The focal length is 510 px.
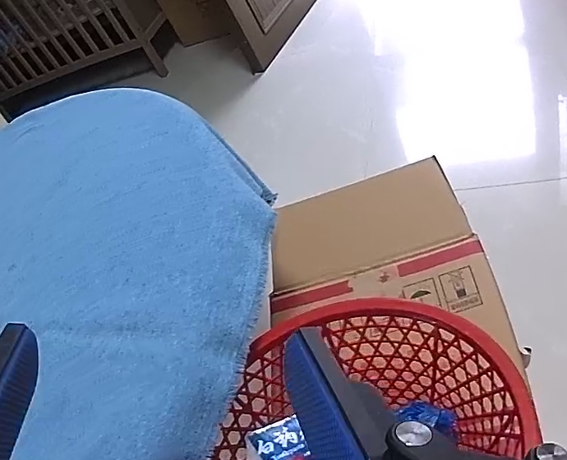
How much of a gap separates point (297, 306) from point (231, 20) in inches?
55.84

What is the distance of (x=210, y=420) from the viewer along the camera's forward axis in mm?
307

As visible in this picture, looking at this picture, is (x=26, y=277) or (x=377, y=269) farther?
(x=377, y=269)

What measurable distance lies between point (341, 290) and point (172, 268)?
21.6cm

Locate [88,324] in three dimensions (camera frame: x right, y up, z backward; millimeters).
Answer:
(-151, -76, -372)

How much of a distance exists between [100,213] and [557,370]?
0.771 m

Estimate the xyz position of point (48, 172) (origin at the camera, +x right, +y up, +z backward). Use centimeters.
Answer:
(-29.5, 7.2, -58.6)

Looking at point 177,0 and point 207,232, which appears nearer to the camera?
point 207,232

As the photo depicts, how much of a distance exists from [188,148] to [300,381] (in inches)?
16.11

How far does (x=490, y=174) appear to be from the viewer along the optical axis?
1118 mm

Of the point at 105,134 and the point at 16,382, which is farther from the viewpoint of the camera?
the point at 105,134

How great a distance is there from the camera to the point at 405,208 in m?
0.568

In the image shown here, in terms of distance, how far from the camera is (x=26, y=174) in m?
0.608

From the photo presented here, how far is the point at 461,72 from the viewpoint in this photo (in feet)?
4.600

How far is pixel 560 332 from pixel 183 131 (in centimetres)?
73.9

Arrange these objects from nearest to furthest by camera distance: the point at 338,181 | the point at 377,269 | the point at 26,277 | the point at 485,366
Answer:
the point at 485,366, the point at 26,277, the point at 377,269, the point at 338,181

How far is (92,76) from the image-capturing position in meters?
2.283

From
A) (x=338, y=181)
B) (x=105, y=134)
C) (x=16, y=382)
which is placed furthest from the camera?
(x=338, y=181)

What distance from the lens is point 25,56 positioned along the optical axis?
7.325 feet

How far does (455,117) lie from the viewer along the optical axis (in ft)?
4.234

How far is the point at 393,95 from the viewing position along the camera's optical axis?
1449mm

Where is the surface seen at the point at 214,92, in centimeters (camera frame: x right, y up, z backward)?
(-25.4, 52.4, -186.7)

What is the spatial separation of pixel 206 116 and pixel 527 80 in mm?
1101
